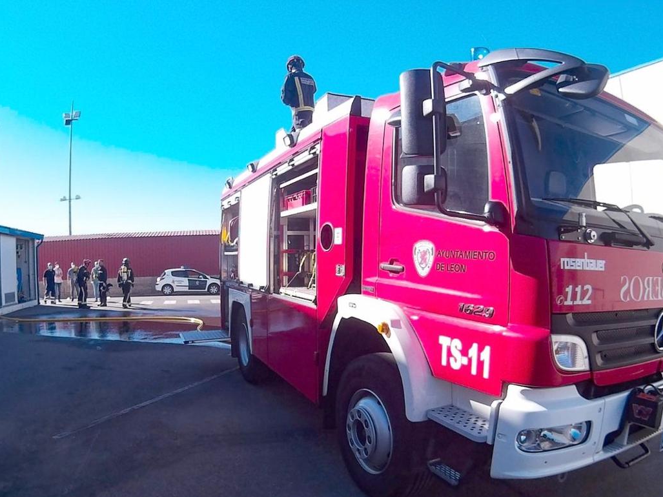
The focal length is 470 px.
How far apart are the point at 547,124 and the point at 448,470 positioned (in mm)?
2023

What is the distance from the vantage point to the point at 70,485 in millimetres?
3493

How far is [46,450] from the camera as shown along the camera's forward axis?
4.12 metres

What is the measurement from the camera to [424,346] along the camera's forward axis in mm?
2827

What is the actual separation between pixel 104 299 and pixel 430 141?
18.3 m

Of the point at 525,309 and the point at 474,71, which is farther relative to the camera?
the point at 474,71

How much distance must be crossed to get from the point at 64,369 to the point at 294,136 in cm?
552

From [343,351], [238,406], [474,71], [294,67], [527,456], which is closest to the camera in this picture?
[527,456]

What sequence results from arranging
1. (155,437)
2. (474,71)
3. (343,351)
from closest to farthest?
(474,71) → (343,351) → (155,437)

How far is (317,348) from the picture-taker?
384cm

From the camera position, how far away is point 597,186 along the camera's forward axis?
2867 mm

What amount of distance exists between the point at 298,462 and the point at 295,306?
4.33ft

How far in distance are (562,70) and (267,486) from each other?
3.30m

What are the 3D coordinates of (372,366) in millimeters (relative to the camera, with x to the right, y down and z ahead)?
(269, 788, 3137)

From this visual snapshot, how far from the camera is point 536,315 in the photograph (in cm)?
229

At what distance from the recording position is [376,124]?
3490 millimetres

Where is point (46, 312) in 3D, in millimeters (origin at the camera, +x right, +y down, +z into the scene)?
(-9682, 2156, 15426)

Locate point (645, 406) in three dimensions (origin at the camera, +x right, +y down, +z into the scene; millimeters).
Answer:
(1642, 826, 2538)

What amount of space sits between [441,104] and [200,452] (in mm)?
3471

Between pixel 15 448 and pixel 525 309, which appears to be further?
pixel 15 448

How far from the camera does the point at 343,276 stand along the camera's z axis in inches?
142

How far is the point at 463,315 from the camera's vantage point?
2601 mm

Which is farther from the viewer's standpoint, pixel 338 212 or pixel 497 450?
pixel 338 212
